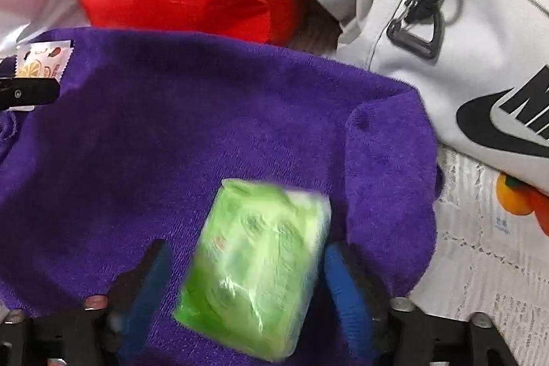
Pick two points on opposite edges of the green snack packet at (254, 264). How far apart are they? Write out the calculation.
Real size ≈ 5.3 cm
Endpoints: (197, 246), (314, 284)
Apparent size = √((314 - 197)² + (284 - 246)²) = 123 px
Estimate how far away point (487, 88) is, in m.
0.12
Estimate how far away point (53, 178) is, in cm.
17.8
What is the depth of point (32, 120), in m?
0.21
